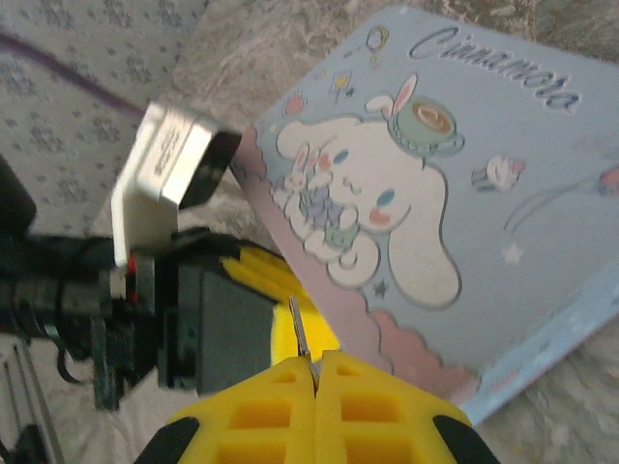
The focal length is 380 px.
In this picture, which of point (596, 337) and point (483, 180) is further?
point (596, 337)

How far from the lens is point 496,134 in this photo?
0.135 m

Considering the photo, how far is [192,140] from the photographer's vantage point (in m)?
0.148

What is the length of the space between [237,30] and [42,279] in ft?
1.458

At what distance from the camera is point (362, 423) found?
0.062m

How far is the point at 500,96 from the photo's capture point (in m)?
0.141

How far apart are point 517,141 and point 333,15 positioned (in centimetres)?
30.3

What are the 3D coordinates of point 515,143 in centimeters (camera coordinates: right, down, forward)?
(7.0, -3.0, 12.9)

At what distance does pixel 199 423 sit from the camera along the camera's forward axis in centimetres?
6.2

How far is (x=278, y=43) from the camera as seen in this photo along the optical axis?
41.7 centimetres

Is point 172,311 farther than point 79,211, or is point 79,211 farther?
point 79,211

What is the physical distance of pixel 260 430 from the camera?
6.0 centimetres

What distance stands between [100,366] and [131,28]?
0.630 metres

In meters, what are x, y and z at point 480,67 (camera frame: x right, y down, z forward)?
(0.068, -0.067, 0.152)

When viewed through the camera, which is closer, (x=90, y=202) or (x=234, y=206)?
(x=234, y=206)

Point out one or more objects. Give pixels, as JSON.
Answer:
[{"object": "key", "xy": [300, 333]}]

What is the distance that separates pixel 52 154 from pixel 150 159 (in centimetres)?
54.4

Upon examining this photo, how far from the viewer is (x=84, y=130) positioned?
0.593 metres
